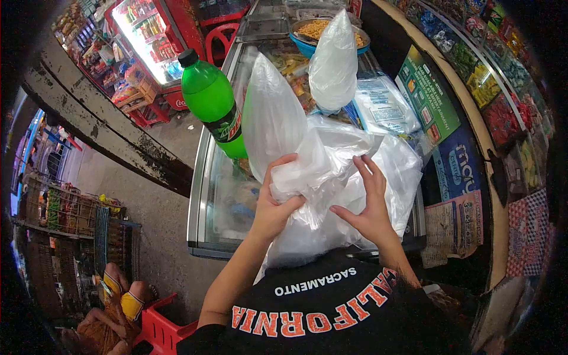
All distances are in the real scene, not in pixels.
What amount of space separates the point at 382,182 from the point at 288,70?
67.5 centimetres

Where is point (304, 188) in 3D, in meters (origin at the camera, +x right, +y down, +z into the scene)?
(0.029, 0.012, 0.247)

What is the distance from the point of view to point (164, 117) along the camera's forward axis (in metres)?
1.663

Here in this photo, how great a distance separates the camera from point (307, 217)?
0.250 m

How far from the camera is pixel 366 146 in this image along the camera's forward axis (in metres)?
0.272

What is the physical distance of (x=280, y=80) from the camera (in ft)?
0.629

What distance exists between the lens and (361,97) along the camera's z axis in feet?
1.646

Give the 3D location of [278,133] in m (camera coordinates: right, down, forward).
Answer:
(-0.007, -0.062, 0.237)

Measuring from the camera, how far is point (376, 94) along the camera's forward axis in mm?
499

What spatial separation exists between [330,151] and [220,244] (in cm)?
38.4

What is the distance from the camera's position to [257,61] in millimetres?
176

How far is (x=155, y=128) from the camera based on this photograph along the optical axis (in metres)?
1.652

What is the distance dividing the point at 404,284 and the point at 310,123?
1.540ft

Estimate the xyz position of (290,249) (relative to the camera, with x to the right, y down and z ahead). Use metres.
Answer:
(0.010, 0.101, 0.251)

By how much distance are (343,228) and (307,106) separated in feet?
1.802

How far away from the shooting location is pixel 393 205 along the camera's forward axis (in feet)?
1.217
